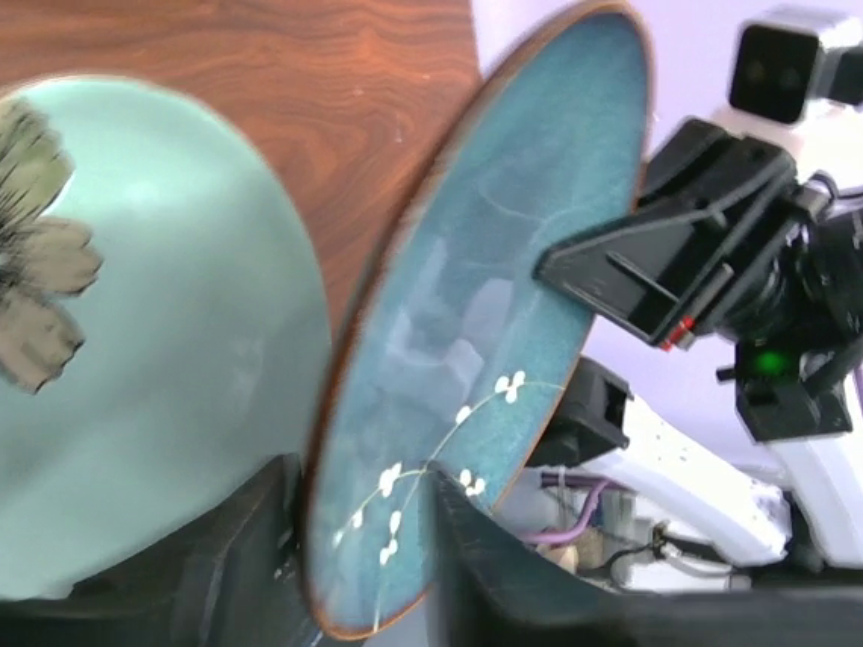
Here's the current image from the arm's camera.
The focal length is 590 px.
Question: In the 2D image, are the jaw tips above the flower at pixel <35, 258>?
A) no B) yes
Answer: A)

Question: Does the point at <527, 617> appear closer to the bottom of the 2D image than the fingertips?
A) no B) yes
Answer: B)

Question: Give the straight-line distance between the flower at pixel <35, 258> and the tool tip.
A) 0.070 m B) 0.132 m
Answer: B)

